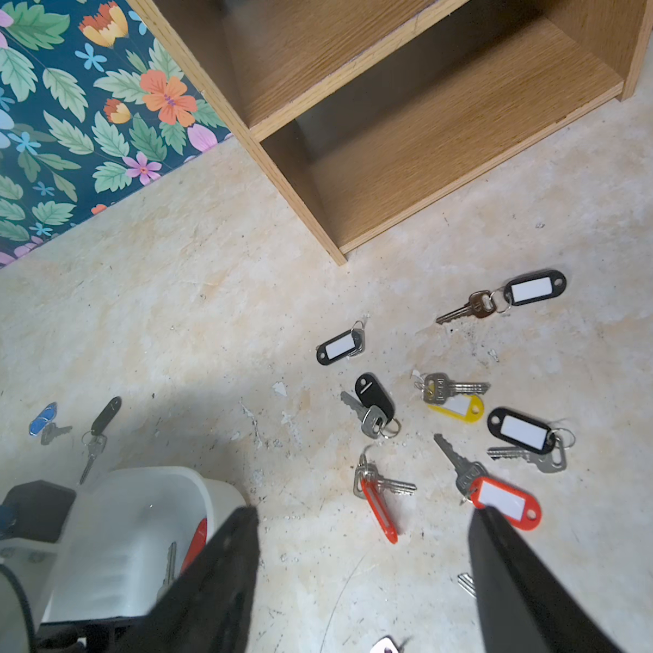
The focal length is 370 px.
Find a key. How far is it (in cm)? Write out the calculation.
Pixel: (480, 307)
Edge pixels: (436, 319), (492, 300)
Size in the image = sqrt((492 - 436)^2 + (319 - 300)^2) = 59 px
Real size ≈ 5.1 cm
Distance from the camera = focal length * real size / size in the image = 370 * 5.1 / 59 = 32.0 cm
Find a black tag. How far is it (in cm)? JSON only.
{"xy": [519, 429], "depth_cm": 27.4}
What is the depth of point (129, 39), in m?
0.47
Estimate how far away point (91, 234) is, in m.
0.64
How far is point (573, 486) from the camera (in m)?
0.25
